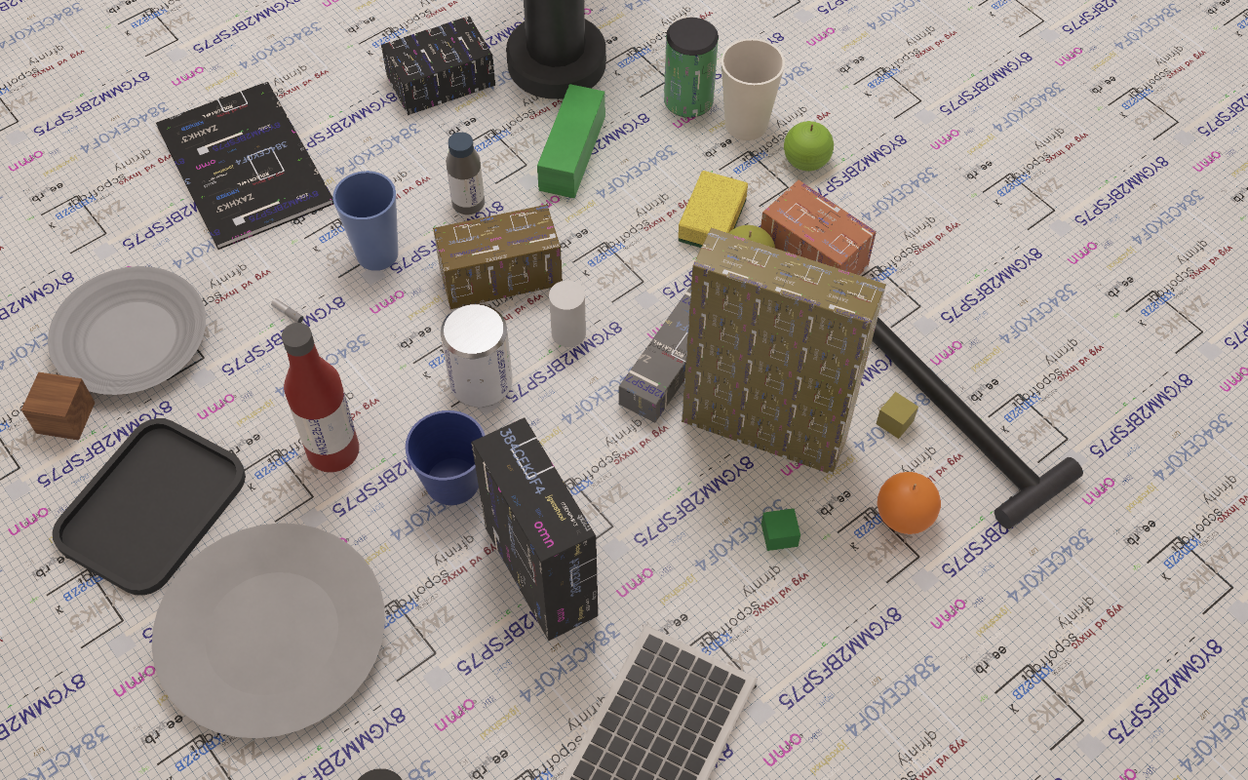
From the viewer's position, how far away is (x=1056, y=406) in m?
1.748

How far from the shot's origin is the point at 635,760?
1505mm

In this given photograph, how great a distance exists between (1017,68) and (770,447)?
0.701 meters

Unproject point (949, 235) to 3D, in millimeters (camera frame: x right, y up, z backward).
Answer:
(406, 193, -1881)

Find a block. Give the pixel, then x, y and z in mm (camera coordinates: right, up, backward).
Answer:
(780, 529), at (169, -151, -1630)

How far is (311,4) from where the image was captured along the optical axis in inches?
82.42

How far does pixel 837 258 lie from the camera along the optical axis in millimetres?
1772

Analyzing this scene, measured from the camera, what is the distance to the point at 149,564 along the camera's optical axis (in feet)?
5.357

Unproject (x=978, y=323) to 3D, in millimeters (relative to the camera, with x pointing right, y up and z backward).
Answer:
(426, 80, -1810)

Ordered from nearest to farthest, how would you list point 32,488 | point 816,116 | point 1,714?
point 1,714 → point 32,488 → point 816,116

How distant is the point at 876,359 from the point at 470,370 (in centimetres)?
48.1

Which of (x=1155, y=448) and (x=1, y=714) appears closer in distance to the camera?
(x=1, y=714)

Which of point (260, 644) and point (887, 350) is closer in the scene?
point (260, 644)

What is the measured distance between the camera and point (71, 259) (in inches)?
73.05

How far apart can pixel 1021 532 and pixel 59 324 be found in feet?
3.725

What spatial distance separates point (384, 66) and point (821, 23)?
1.970ft

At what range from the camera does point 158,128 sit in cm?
195.7

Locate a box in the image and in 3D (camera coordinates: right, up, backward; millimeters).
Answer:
(818,229), at (232, 191, -1795)

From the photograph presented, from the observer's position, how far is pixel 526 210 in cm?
180.2
